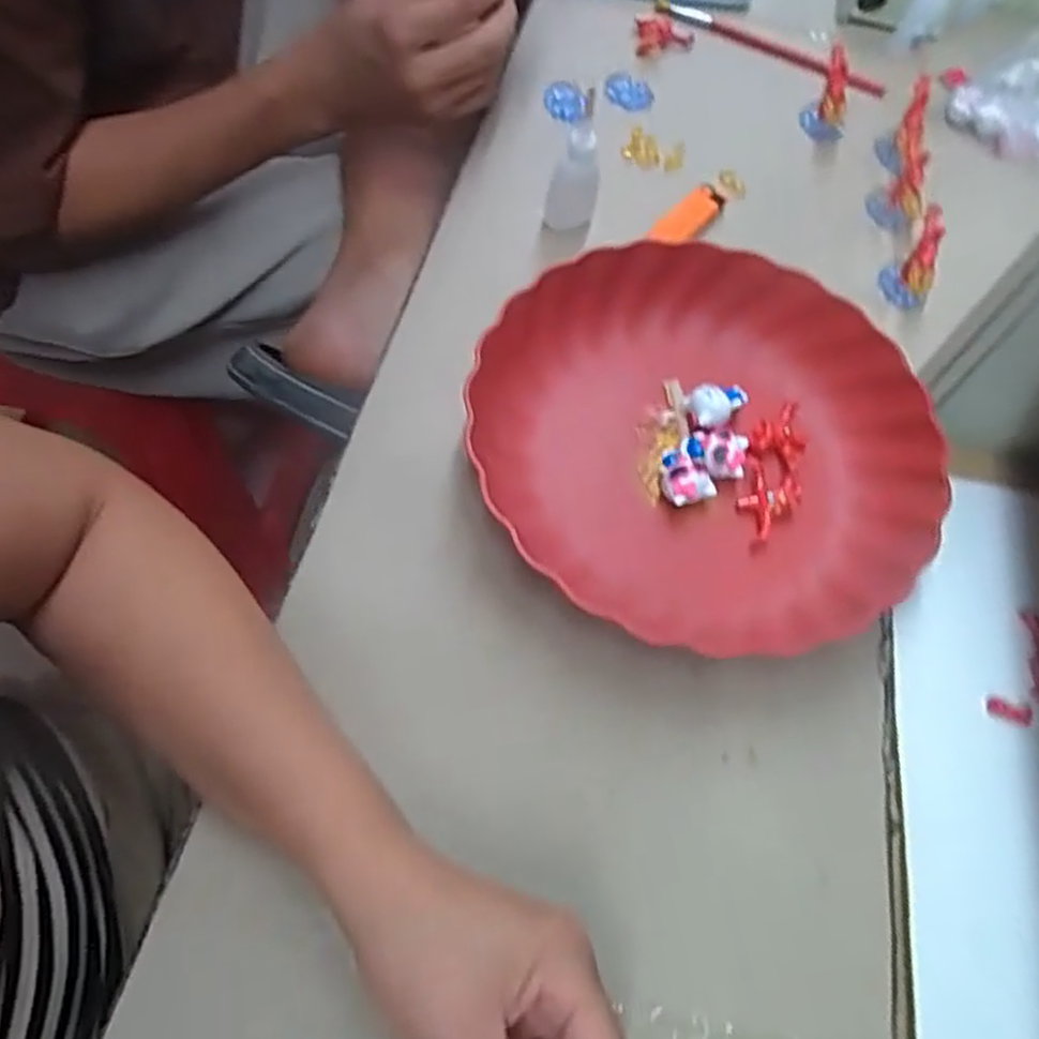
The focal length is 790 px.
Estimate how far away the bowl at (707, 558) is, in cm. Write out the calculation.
Edge pixels: (464, 447), (945, 447)
Real size ~ 26.4 cm
Size in the image = 945 - 464 = 481 px
Depth = focal length * real size / size in the image = 790 * 26.4 / 481 = 43.4 cm
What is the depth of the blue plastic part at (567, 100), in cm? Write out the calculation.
Edge pixels: (542, 102), (586, 102)
Real size ~ 3.3 cm
Size in the image = 586 - 542 = 44 px
Depth = focal length * real size / size in the image = 790 * 3.3 / 44 = 59.2 cm
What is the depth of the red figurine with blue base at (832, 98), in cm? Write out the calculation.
Edge pixels: (835, 44), (821, 143)
Real size ~ 7.4 cm
Size in the image = sqrt((835 - 821)**2 + (143 - 44)**2) = 100 px
Depth = focal length * real size / size in the image = 790 * 7.4 / 100 = 58.5 cm
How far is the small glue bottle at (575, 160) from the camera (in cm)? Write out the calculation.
Edge pixels: (592, 87), (564, 232)
Real size ~ 9.1 cm
Size in the image = sqrt((592 - 564)**2 + (232 - 87)**2) = 148 px
Depth = focal length * real size / size in the image = 790 * 9.1 / 148 = 48.6 cm
